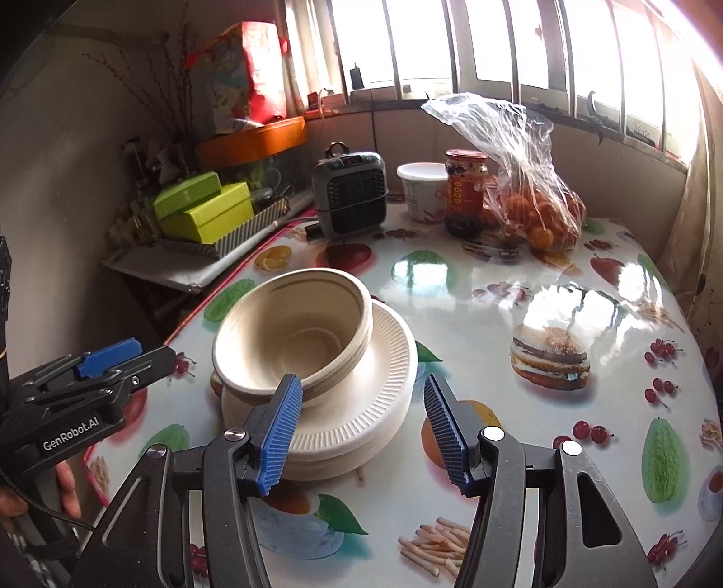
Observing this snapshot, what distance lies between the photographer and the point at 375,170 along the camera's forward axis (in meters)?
0.39

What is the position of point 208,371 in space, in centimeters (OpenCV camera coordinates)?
(-17.3, 7.3, 27.5)

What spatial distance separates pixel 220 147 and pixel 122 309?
0.74 meters

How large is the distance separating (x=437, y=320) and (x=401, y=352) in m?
0.08

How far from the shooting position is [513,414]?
0.20m

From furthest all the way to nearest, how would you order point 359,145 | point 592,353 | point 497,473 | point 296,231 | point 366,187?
1. point 359,145
2. point 296,231
3. point 366,187
4. point 592,353
5. point 497,473

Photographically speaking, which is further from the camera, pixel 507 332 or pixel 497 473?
pixel 507 332

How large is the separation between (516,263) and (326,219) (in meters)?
0.29

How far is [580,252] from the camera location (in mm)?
355

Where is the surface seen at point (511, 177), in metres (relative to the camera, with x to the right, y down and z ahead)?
(0.240, -0.206, 0.363)

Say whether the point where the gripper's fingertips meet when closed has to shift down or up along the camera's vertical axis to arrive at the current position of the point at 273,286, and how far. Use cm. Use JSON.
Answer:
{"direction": "up", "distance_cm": 5.5}

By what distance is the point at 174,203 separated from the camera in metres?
0.43

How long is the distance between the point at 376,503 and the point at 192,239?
573mm

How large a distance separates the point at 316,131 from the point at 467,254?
55.1cm

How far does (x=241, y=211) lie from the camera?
0.54 m

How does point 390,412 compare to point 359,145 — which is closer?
point 390,412

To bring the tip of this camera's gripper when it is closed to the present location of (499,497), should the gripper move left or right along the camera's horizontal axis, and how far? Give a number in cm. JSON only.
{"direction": "right", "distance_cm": 3.2}

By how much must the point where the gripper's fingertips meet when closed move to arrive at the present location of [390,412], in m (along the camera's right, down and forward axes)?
(0.020, 0.038, 0.057)

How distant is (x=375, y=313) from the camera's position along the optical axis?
26.7 cm

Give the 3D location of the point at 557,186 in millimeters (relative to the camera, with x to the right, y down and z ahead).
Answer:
(321, -197, 339)

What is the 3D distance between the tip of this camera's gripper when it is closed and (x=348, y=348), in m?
0.04

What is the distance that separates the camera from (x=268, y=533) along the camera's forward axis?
14.7 centimetres

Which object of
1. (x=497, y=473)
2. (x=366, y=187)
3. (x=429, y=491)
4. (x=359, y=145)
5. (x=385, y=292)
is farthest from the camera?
(x=359, y=145)

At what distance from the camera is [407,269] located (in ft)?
1.20

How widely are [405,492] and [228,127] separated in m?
0.76

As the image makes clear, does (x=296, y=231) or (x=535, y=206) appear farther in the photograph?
(x=296, y=231)

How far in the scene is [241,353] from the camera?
21.6cm
